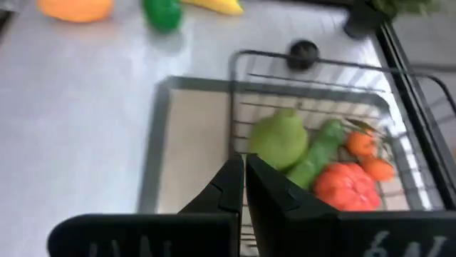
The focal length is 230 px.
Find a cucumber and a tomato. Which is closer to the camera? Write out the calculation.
Cucumber: pixel (317, 153), depth ≈ 32.4 cm
Tomato: pixel (349, 186), depth ≈ 28.8 cm
Depths: 28.8 < 32.4
Closer: tomato
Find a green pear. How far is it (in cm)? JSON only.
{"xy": [279, 138], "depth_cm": 28.8}
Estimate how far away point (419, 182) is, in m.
0.367
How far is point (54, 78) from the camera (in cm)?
36.2
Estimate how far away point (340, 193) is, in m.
0.285
